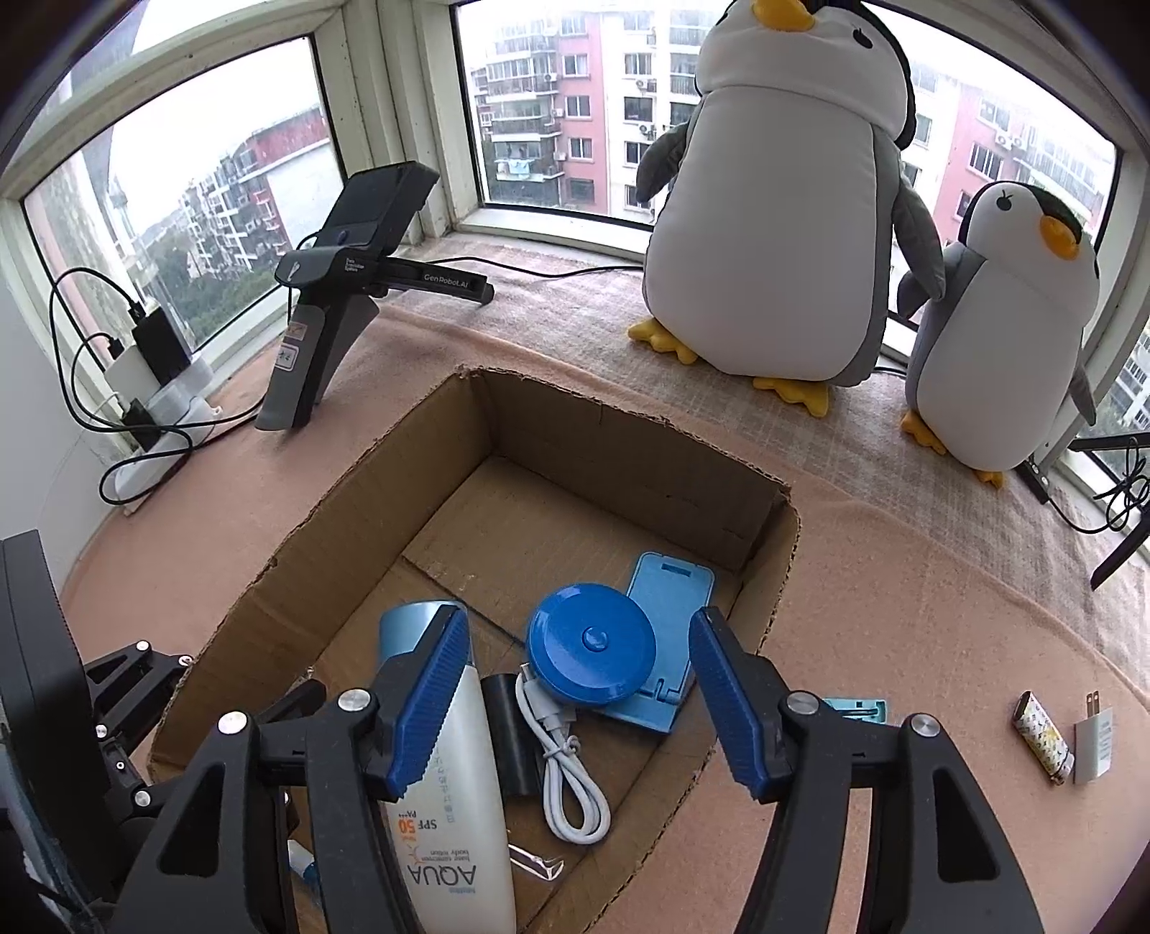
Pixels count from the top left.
Looking at the picture, what's the actual width of the blue round lid at pixel (589,636) in centimeters? Digits only.
4.8
From where the camera stands, is the cardboard box or the blue round lid at pixel (589,636) closer?
blue round lid
Between the blue round lid at pixel (589,636) and the cardboard box at pixel (512,488), what's the distance in centimeters? Digits only.
10.0
